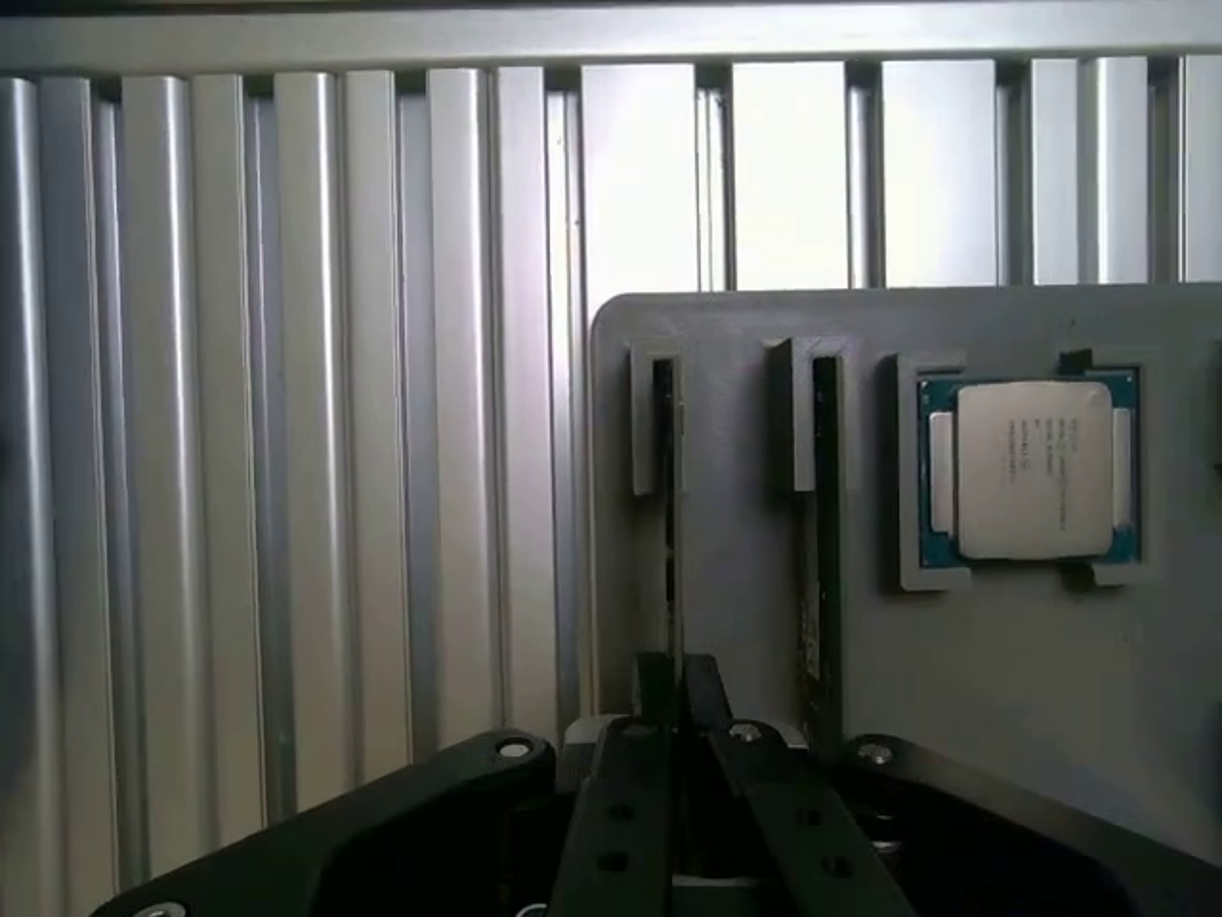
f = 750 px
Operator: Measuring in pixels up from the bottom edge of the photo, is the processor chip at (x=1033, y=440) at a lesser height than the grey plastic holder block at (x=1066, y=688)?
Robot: no
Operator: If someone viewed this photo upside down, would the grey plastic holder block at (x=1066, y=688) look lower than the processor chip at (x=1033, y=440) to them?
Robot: no
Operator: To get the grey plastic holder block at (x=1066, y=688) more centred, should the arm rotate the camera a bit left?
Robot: no
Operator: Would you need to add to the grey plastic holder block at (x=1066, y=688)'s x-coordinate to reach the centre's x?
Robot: no
